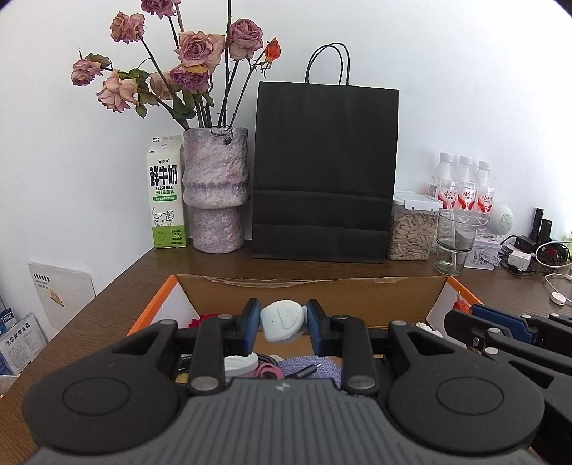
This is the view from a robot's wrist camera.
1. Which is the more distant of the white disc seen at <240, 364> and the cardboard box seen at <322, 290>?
cardboard box
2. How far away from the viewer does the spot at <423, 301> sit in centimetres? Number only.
29.5
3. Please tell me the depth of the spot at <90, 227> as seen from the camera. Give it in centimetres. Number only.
64.1
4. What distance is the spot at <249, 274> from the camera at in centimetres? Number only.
45.0
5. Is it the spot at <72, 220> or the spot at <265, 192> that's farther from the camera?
spot at <72, 220>
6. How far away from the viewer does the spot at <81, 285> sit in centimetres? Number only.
71.6
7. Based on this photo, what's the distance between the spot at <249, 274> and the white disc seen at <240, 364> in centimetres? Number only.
29.3
